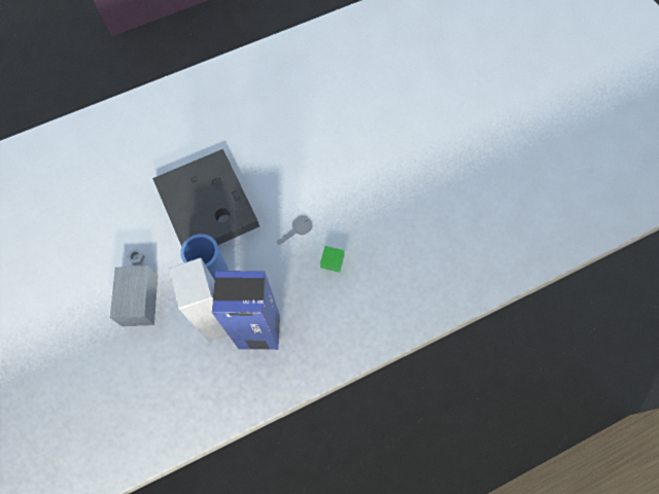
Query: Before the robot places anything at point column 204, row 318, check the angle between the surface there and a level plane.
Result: About 90°
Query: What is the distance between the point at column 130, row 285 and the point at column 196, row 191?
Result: About 16 cm
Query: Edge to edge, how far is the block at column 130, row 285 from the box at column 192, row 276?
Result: About 6 cm
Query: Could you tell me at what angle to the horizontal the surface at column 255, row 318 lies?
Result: About 90°
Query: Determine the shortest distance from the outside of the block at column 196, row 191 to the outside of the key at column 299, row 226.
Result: About 3 cm
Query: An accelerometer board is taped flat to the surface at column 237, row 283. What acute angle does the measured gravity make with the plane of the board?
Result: About 90°
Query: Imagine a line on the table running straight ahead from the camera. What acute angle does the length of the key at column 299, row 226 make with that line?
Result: About 54°
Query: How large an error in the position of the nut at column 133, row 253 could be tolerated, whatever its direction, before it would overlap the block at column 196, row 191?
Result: About 5 cm
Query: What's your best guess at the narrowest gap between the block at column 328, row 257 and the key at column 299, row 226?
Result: About 4 cm
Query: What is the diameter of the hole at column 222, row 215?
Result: About 2 cm
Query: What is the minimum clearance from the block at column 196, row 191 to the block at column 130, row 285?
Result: About 5 cm
